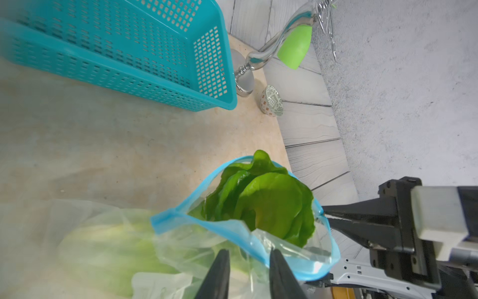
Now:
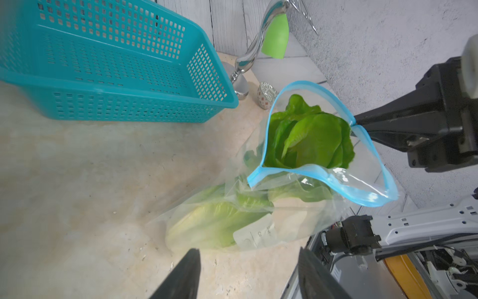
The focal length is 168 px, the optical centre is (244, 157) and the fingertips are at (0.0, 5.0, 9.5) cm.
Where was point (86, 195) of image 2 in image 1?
[30, 164]
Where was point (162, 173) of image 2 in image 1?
[132, 157]
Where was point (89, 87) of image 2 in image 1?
[59, 44]
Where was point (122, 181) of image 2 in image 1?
[80, 156]
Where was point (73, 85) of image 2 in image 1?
[37, 37]
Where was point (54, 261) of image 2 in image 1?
out of view
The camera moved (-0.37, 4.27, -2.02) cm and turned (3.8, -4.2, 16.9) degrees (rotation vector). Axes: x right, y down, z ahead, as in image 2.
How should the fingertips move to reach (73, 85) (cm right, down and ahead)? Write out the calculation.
Same point in image 1: (37, 37)
Lens distortion: small
Without the rotation = (37, 37) rotated by (-3.8, 4.2, -16.9) degrees = (50, 117)
Parallax in y = 117 - 85 = 32 px
Pixels from centre = 117 - 157 = -40 px
Depth = (focal length * move down - pixels from centre * move ahead) / parallax = (168 * 4.27 - (-40) * (-2.02)) / 32 = (717.36 - 80.8) / 32 = 636.56 / 32 = 19.9 cm
Right of the camera: about -20.3 cm
Down from the camera: about -8.0 cm
Offset = (right, down, depth) - fingertips = (-20.3, -8.0, 19.9) - (0.0, 5.0, 9.5) = (-20.3, -13.0, 10.4) cm
Between the fingers? no
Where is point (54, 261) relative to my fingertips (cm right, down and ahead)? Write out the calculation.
Same point in image 1: out of view, so can't triangulate
Depth by eye: about 19.2 cm
Right of the camera: about -21.9 cm
Down from the camera: about 11.0 cm
Offset = (right, down, depth) - fingertips = (-21.9, 11.0, 19.2) - (0.0, 5.0, 9.5) = (-21.9, 6.0, 9.7) cm
Between the fingers? no
